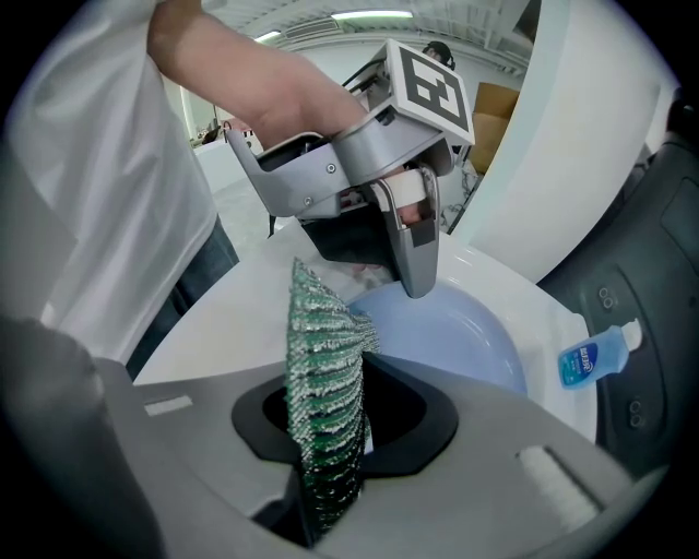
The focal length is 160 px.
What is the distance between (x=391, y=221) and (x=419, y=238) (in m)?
0.02

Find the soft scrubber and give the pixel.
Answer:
[323, 371]

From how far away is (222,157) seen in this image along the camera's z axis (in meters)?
1.56

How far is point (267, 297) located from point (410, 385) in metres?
0.12

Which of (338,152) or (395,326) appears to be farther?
(395,326)

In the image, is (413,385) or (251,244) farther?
(251,244)

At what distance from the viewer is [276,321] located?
0.401 ft

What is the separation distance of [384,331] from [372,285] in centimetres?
4.4

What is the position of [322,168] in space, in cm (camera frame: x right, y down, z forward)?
(-1.4, -5.1, 7.1)

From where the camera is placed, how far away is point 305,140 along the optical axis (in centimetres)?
7.2

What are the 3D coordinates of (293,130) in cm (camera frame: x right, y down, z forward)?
(-3.1, -7.8, 7.0)

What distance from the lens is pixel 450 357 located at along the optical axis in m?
0.14

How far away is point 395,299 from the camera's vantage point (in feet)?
0.47

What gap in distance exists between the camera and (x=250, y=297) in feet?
0.41

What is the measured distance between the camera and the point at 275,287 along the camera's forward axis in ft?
0.45

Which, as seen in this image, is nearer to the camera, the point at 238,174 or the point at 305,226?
the point at 305,226

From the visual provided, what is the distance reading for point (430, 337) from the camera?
14.3 cm
